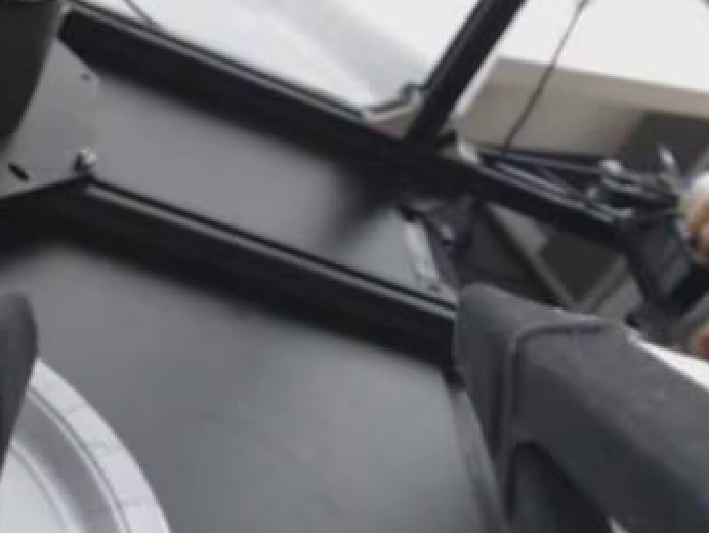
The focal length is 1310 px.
> What's the distance to the point at (564, 222) from the camera position?
~0.836 meters
> depth check: the point at (673, 242) beyond the point at (541, 33)?
no
> How far apart, point to point, are the point at (541, 33) and the point at (673, 242)?
~0.310 meters
